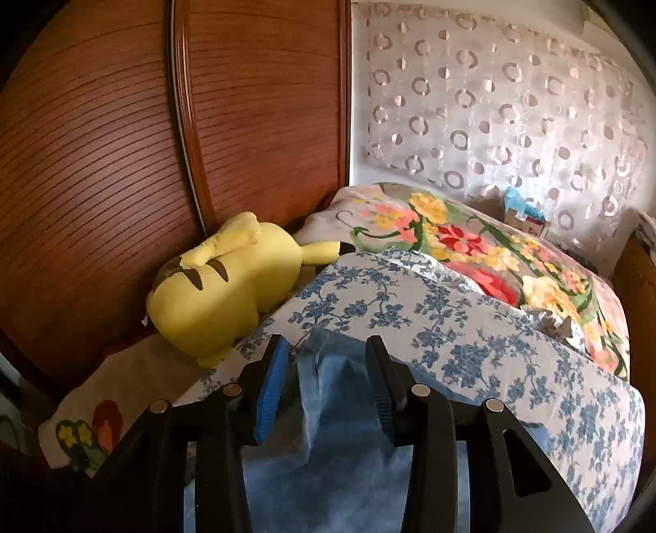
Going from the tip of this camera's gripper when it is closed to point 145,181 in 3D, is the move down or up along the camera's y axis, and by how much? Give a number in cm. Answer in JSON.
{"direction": "up", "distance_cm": 28.7}

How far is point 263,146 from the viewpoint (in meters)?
0.758

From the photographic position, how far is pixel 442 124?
1475mm

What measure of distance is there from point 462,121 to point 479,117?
0.138m

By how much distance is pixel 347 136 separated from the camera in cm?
107.8

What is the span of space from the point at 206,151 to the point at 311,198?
56.3cm

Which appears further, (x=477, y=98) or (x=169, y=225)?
(x=477, y=98)

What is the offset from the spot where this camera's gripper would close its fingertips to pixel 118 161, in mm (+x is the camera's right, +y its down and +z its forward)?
(-463, -315, 262)

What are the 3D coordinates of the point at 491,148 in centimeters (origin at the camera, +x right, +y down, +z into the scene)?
(119.7, -97.3, 135.4)

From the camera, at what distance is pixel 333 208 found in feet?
3.401

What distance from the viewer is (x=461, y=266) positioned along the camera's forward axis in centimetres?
86.0

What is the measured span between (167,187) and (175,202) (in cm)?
4.8

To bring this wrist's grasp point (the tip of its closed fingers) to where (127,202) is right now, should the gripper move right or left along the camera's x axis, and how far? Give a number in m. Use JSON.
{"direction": "left", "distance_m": 0.465}

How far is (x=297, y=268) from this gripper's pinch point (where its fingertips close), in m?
0.586

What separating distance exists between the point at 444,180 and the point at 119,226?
6.728 ft

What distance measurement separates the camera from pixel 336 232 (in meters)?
0.900

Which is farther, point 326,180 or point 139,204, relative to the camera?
point 326,180

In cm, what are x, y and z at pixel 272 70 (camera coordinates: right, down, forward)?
(-16.6, -69.8, 60.8)

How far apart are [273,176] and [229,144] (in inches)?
9.27

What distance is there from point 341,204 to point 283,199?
10.01 inches

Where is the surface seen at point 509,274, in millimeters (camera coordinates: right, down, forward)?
(724, -42, 814)

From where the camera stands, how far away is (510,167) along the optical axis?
1.338 meters

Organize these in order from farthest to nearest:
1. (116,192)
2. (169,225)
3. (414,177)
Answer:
(414,177)
(169,225)
(116,192)

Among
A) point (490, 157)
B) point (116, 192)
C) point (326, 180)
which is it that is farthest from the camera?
point (490, 157)

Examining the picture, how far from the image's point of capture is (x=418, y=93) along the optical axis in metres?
1.422

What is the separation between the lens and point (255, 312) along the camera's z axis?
0.629 meters

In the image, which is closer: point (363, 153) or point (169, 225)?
point (169, 225)
